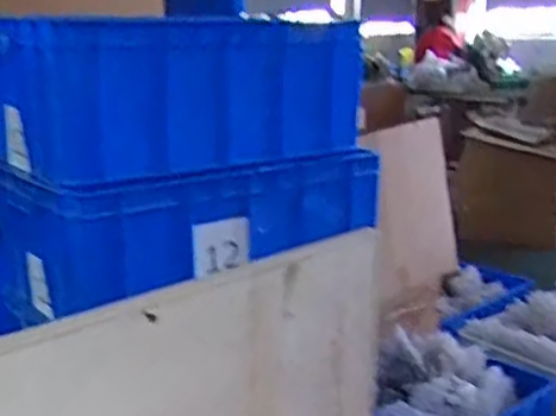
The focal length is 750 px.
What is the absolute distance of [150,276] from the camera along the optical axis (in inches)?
45.83

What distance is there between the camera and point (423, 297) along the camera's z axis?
240.3cm

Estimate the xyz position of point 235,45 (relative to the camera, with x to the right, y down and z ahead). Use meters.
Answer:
(-0.069, -0.261, 1.213)

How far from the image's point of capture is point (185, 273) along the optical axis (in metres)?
1.19

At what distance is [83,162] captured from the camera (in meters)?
1.14

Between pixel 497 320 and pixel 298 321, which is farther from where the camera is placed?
pixel 497 320

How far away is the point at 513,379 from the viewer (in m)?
2.17

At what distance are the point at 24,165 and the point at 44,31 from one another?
27.0 cm

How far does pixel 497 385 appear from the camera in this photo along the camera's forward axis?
6.923 ft

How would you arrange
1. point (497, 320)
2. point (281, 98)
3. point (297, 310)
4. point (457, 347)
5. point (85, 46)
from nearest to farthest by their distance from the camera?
point (297, 310), point (85, 46), point (281, 98), point (457, 347), point (497, 320)

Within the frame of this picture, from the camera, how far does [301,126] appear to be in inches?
54.52

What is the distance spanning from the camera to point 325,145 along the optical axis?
4.602 feet

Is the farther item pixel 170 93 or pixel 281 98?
pixel 281 98

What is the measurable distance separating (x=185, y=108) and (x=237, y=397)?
605 mm

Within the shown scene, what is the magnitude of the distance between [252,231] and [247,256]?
4.3cm

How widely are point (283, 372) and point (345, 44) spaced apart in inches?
29.61

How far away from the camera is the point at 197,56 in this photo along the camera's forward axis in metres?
1.17

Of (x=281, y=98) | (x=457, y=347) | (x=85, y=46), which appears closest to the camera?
(x=85, y=46)

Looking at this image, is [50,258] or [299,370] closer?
[299,370]

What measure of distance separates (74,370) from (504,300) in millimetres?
2373

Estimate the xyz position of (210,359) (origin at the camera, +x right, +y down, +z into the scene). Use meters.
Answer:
(-0.059, 0.131, 0.648)

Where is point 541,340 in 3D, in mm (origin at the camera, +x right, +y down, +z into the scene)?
(843, 426, 2421)

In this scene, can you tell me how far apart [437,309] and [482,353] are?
12.76 inches
